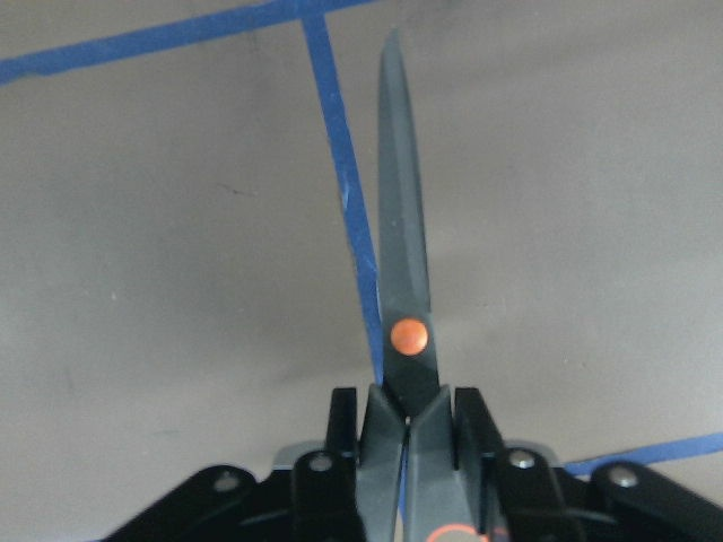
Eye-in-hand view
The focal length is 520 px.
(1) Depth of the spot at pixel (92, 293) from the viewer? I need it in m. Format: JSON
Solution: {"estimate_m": 0.247}
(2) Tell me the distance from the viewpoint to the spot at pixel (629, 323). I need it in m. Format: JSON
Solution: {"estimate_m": 0.251}
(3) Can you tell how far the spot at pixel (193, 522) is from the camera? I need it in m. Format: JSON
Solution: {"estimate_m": 0.095}
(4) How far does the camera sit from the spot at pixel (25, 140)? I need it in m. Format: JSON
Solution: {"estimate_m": 0.235}
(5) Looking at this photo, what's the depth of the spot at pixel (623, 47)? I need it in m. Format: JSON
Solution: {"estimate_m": 0.230}
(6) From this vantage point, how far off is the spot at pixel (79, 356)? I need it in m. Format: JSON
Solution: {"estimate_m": 0.252}
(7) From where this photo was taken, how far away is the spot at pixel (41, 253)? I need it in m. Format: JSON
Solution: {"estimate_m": 0.244}
